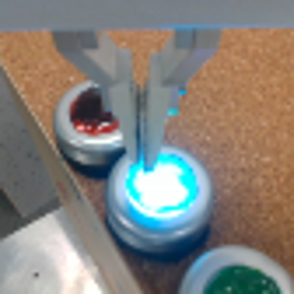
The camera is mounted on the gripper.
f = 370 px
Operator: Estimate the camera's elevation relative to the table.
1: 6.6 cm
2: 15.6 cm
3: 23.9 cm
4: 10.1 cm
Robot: 3: 23.9 cm
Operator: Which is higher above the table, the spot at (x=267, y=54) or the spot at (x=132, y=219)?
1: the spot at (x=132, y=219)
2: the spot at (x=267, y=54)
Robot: 1: the spot at (x=132, y=219)
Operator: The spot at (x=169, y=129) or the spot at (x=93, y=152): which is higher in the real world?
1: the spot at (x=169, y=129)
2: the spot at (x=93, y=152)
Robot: 2: the spot at (x=93, y=152)
